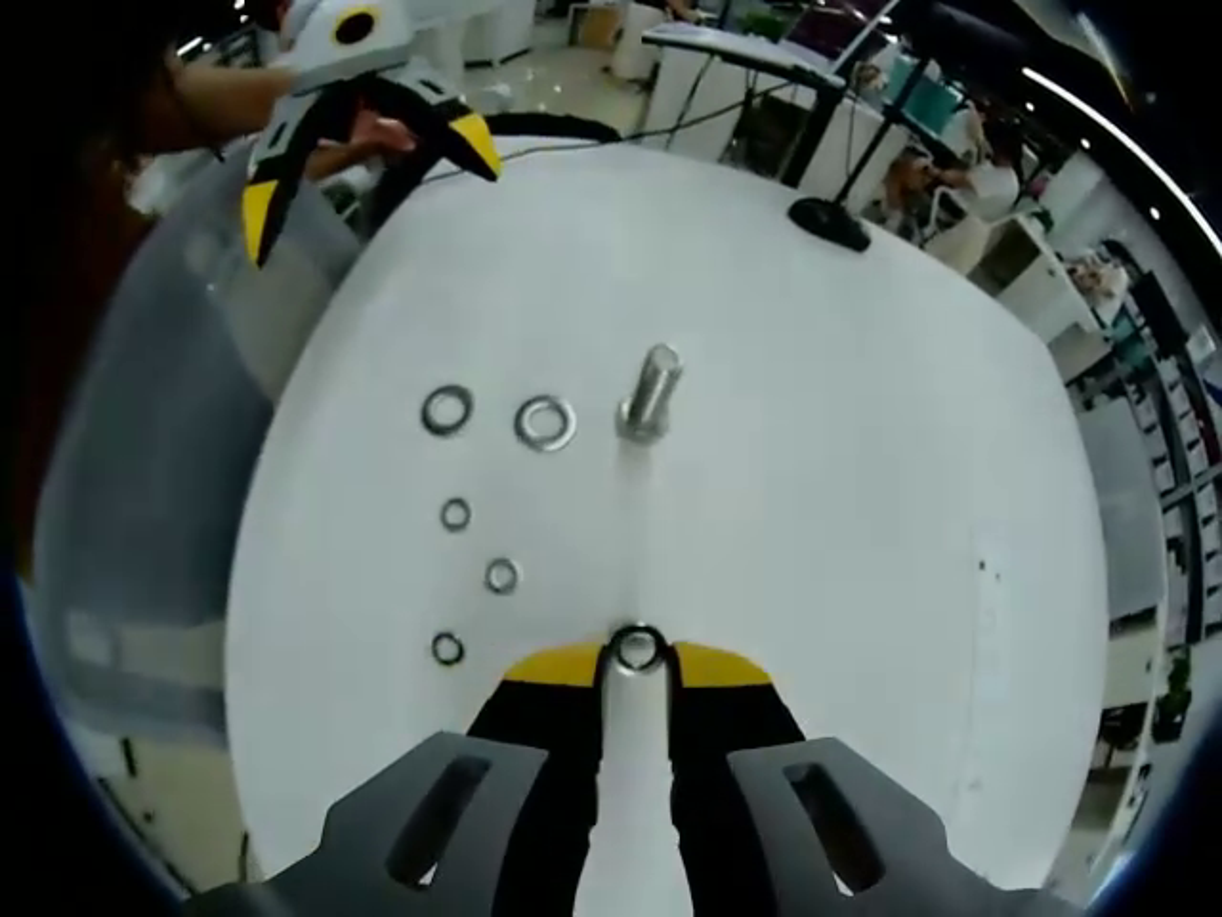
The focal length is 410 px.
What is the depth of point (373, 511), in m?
0.20
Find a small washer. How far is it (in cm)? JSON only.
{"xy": [531, 438], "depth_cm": 22.9}
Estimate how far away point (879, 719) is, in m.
0.19
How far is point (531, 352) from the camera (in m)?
0.25
